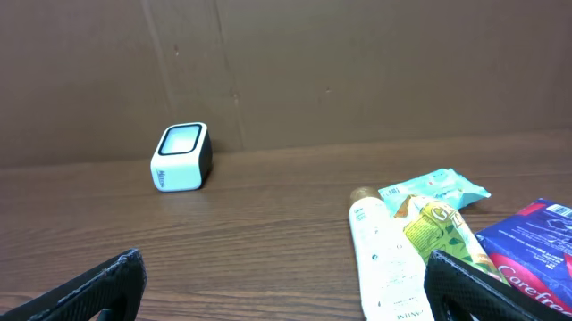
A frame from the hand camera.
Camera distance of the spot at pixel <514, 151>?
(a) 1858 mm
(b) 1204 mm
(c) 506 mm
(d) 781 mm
c
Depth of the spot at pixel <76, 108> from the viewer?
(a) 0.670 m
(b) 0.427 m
a
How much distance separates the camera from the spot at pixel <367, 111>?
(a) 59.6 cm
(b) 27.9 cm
a
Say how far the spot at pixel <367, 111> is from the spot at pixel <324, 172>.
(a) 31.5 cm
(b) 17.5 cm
b
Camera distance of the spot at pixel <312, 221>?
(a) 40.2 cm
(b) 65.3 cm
a
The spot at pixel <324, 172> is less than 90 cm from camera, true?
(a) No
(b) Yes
b
